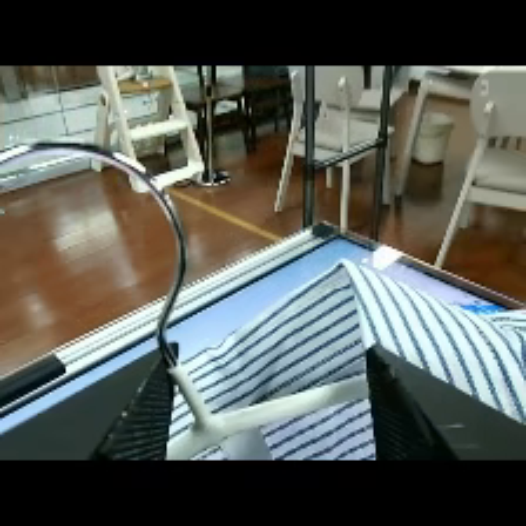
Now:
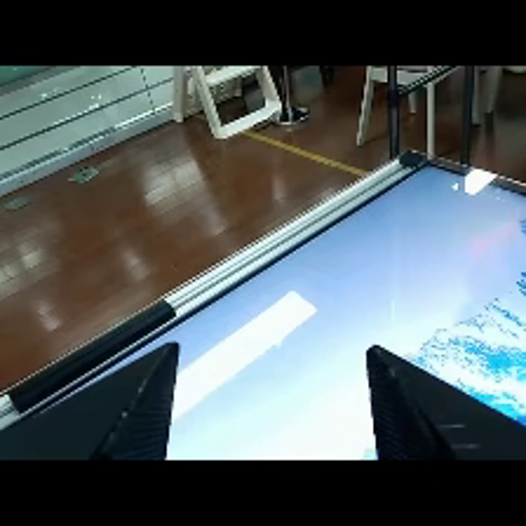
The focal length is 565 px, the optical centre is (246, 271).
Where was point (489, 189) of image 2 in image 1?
[395, 265]
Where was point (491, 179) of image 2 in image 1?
[398, 257]
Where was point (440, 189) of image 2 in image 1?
[349, 261]
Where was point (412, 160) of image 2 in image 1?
[324, 232]
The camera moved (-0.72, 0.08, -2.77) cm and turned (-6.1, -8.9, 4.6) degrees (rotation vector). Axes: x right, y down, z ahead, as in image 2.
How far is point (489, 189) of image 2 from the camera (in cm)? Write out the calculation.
Match in image 1: (395, 265)
Lens distortion: small
Corrected for the turn = (395, 265) rotated by (6.1, 8.9, -4.6) degrees = (492, 186)
Disparity in x = 492 - 489 = 3 px, too small to triangulate
Depth ~ 92.7 cm
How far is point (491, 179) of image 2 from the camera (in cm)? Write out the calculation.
Match in image 1: (398, 257)
Lens distortion: small
Corrected for the turn = (398, 257) rotated by (6.1, 8.9, -4.6) degrees = (495, 177)
Disparity in x = 495 - 491 = 4 px, too small to triangulate
Depth ~ 94.7 cm
